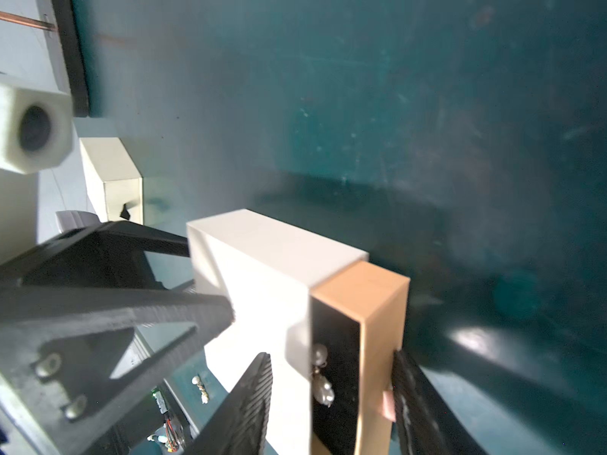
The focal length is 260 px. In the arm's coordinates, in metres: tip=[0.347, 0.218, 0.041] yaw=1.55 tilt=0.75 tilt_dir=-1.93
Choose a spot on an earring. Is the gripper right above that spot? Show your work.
Earring: at (323, 392)
Going straight down, the gripper lands at: (322, 369)
Gap right in the picture ≈ 0.004 m
Gap up in the picture ≈ -0.003 m
Picture right, in the arm's axes = (cos(yaw), sin(yaw)) = (cos(1.55), sin(1.55)) = (0.021, 1.000)
Picture up, in the arm's axes = (-sin(yaw), cos(yaw)) = (-1.000, 0.021)
Move = gap right * picture right + gap up * picture up = 0.004 * (0.021, 1.000) + (-0.003) * (-1.000, 0.021) = (0.003, 0.004) m
New position = tip + move = (0.347, 0.218) + (0.003, 0.004) = (0.350, 0.222) m
Length of the move = sqrt(0.003^2 + 0.004^2) = 0.005 m
Lined up (within 0.02 m)? 0.005 < 0.02, so yes
